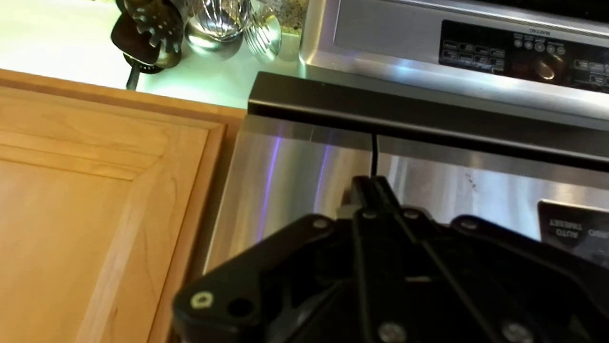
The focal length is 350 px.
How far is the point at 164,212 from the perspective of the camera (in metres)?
0.245

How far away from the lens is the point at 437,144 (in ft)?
0.682

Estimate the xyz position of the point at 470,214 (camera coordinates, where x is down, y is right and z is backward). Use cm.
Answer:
(2.2, 8.9, -18.9)

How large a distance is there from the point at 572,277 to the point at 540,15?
63.7cm

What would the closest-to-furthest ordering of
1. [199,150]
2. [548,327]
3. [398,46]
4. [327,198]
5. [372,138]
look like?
[548,327] → [327,198] → [372,138] → [199,150] → [398,46]

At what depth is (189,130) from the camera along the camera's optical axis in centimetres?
27.1

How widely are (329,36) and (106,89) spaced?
35.6 centimetres

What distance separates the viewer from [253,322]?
0.285ft

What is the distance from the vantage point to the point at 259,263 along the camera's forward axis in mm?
98

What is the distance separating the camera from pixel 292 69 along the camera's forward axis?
0.672 metres

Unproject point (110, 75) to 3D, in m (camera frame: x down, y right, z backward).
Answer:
(-0.193, -0.388, -0.692)

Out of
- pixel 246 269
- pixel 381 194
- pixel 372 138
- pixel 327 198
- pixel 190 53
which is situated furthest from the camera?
pixel 190 53

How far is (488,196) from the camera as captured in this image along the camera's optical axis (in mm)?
194

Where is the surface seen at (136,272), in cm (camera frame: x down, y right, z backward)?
(6.6, -11.2, -23.0)

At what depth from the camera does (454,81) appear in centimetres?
54.1

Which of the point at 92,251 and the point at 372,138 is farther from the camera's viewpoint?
the point at 92,251

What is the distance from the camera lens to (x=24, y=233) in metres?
0.252

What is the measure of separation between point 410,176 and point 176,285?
0.160 m

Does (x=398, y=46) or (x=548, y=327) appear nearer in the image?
(x=548, y=327)

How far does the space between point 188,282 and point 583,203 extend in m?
0.240

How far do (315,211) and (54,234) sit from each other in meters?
0.200

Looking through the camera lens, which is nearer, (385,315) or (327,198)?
(385,315)

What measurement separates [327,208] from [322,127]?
0.051 meters
